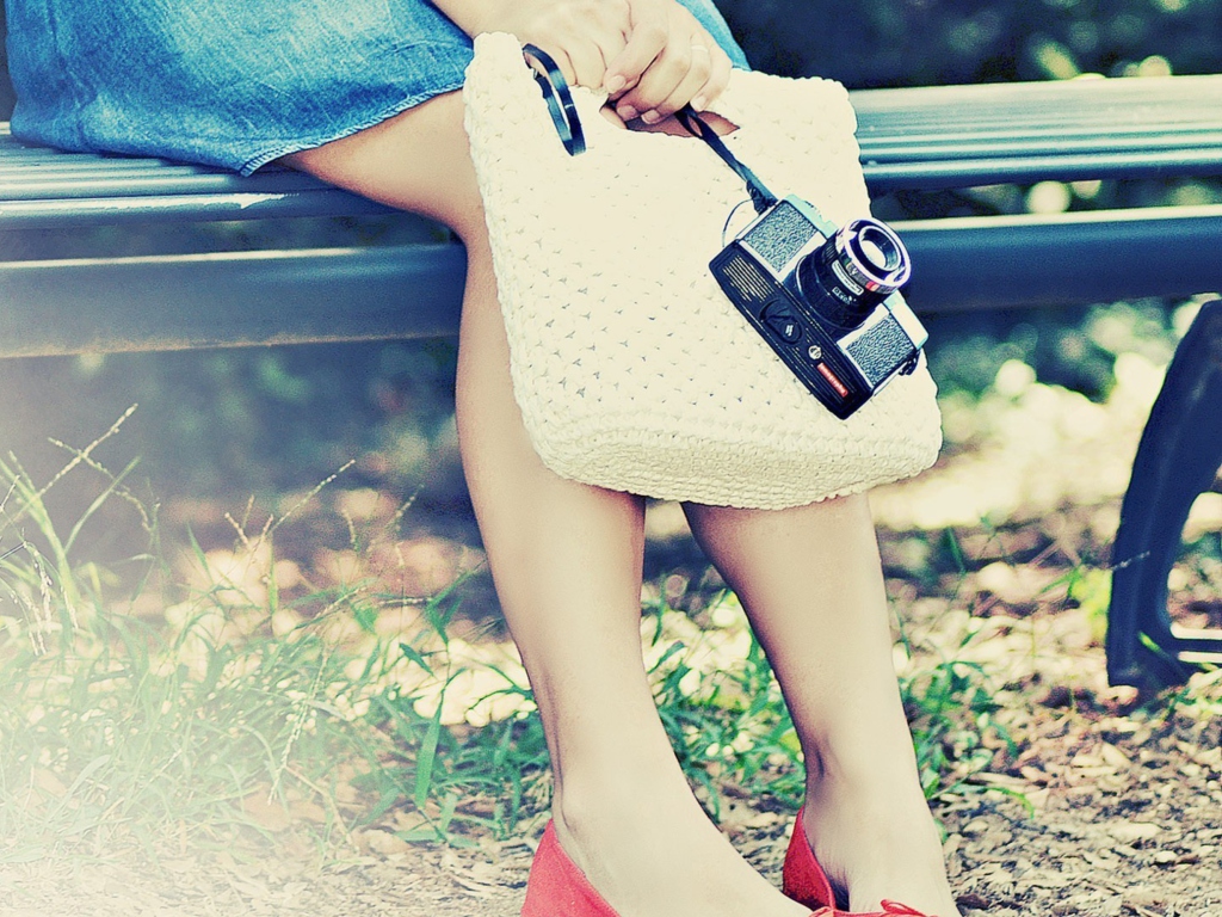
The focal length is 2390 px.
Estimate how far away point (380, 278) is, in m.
1.62
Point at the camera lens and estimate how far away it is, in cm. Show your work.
Position in the image: (853, 271)
Opposite edges: (810, 306), (898, 237)
Size in the image = √((898 - 810)² + (306 - 237)²) = 112 px
Real size ≈ 6.1 cm
Distance from the camera = focal length · real size / size in the image = 2390 · 6.1 / 112 = 130.2 cm
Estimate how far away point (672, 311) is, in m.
1.31
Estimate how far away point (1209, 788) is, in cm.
186.4
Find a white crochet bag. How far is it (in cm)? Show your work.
Position in the image: (660, 301)
Opposite edges: (487, 36), (816, 499)
Size in the image = √((816 - 487)² + (499 - 36)²) = 568 px
Real size ≈ 31.4 cm
Distance from the camera = focal length · real size / size in the image = 2390 · 31.4 / 568 = 132.1 cm
